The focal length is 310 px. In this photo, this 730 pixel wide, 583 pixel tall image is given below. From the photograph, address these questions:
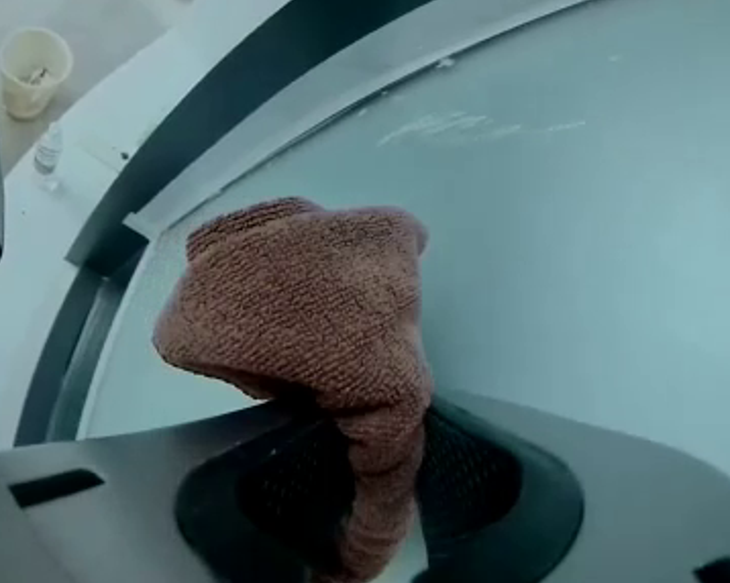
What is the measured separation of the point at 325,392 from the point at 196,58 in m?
1.505

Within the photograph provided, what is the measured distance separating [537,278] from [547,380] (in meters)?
0.038

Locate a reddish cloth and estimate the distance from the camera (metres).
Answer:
(310, 316), 0.077 metres

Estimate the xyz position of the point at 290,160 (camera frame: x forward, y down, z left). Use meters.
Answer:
(0.298, -0.135, 0.080)

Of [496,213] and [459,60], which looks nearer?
[496,213]

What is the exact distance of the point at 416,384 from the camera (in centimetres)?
8.5

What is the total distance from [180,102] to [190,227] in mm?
175

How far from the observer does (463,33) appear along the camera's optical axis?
19.6cm

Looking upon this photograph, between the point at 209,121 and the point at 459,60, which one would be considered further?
the point at 209,121

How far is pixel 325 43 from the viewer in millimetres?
218

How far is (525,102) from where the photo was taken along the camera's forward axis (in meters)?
0.145

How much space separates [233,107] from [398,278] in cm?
31.1

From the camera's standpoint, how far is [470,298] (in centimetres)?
12.1

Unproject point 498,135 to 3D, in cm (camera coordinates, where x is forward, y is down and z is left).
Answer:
(14.7, -8.6, -7.5)

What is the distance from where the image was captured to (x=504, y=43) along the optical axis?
181 millimetres

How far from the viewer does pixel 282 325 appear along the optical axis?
0.075m

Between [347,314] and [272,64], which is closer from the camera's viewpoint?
[347,314]

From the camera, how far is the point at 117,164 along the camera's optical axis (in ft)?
2.447
